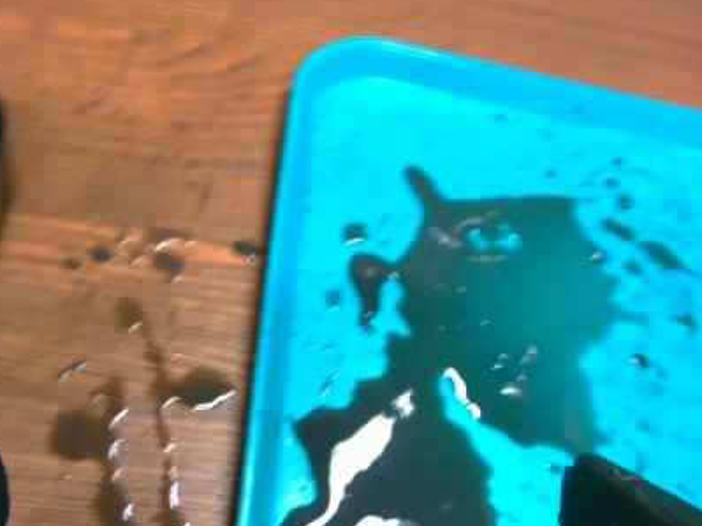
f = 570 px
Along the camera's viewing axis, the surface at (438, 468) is 0.219 m out.
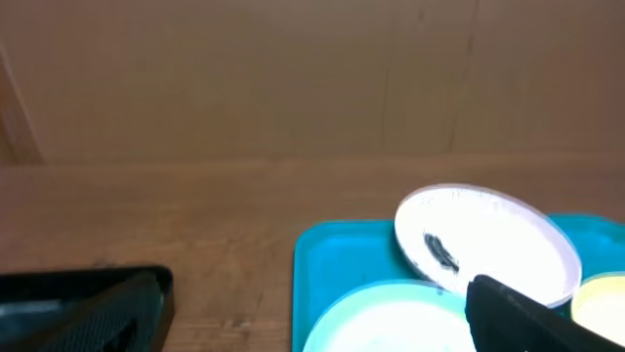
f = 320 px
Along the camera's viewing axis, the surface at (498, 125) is 0.618 m out.
